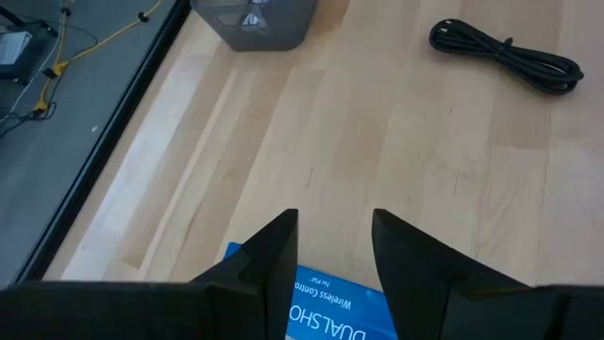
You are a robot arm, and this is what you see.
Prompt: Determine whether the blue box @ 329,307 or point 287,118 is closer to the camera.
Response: The blue box @ 329,307.

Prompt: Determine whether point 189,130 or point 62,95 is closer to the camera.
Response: Point 189,130.

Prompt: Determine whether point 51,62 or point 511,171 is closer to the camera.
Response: Point 511,171.

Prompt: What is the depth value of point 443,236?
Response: 26.8 cm.

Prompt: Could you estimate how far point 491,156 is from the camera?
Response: 28.3 cm.

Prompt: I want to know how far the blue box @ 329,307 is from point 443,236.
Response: 12.5 cm.

